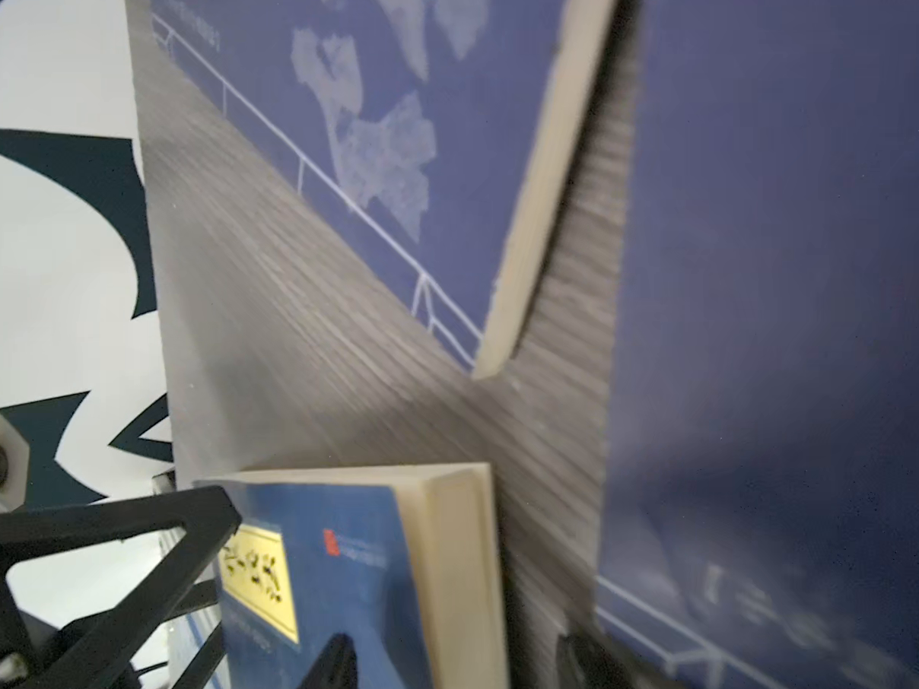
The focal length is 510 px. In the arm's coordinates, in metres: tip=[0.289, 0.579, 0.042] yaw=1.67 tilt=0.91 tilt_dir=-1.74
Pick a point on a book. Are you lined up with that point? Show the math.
Book: pixel (360, 552)
Where the gripper would land if lowered straight down: (454, 661)
Gap right in the picture ≈ -0.030 m
Gap up in the picture ≈ 0.007 m
Picture right, in the arm's axes = (cos(yaw), sin(yaw)) = (cos(1.67), sin(1.67)) = (-0.099, 0.995)
Picture up, in the arm's axes = (-sin(yaw), cos(yaw)) = (-0.995, -0.099)
Move = gap right · picture right + gap up · picture up = -0.030 · (-0.099, 0.995) + 0.007 · (-0.995, -0.099) = (-0.004, -0.031) m
Goal = tip + move = (0.289, 0.579) + (-0.004, -0.031) = (0.285, 0.548) m
Distance to move = √((-0.004)² + (-0.031)²) = 0.031 m
Lined up (within 0.02 m)? 0.031 ≥ 0.02, so no
